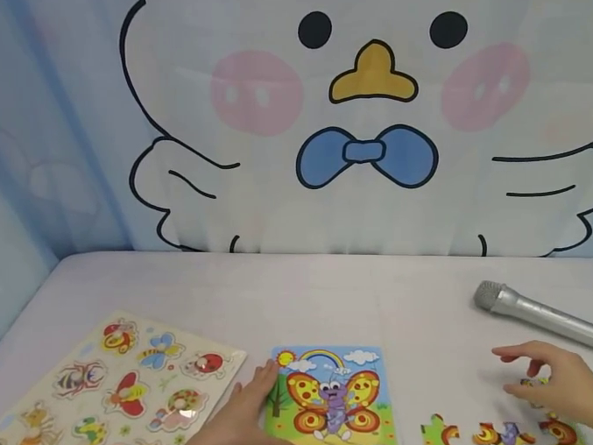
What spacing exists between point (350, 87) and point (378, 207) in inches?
8.44

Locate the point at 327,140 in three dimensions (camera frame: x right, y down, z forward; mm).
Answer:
(44, -127, 600)

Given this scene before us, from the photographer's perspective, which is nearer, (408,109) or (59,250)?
(408,109)

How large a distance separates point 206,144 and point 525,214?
0.506 meters

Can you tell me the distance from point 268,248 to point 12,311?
0.393 meters

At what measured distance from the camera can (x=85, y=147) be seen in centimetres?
61.5

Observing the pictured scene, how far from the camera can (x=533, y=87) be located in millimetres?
530

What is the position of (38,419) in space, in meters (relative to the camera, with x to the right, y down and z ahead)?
(-0.299, 0.252, 0.490)

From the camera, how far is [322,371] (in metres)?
0.540

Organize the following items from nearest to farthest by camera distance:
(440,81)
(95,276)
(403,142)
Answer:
(440,81) < (403,142) < (95,276)

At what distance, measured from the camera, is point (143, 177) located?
2.212 feet

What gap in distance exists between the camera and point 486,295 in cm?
60.0

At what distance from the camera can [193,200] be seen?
685 mm

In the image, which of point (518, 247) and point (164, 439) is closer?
point (164, 439)

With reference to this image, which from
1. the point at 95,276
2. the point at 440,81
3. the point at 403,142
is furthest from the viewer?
the point at 95,276

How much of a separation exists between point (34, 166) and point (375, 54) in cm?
52.7

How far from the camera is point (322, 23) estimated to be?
486mm

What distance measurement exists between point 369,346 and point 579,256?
420mm

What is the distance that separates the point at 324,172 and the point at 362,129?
0.285 ft

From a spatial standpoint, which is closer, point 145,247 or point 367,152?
point 367,152

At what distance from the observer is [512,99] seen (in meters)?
0.542

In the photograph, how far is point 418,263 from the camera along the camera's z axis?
717mm

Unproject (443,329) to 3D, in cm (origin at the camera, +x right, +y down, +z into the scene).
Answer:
(21.1, 16.9, 59.7)
